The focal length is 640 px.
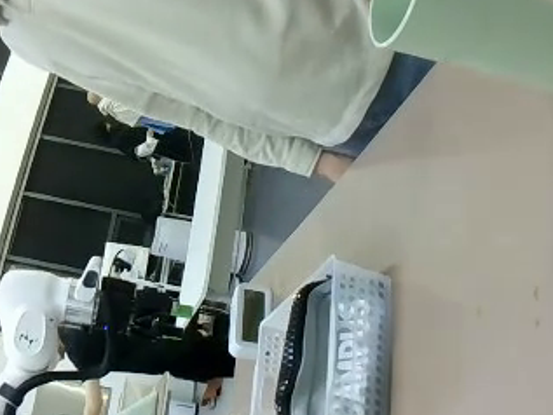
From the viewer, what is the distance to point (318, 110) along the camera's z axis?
838 millimetres

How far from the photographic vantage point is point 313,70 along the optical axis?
31.24 inches

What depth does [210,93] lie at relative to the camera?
82.2cm

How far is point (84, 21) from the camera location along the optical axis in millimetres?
736

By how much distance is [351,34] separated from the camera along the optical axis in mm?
778

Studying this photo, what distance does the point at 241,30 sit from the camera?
750 mm

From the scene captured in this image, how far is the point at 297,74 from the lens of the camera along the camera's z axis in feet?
2.605

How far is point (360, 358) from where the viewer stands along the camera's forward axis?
56.6cm

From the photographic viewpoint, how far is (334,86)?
81.2cm
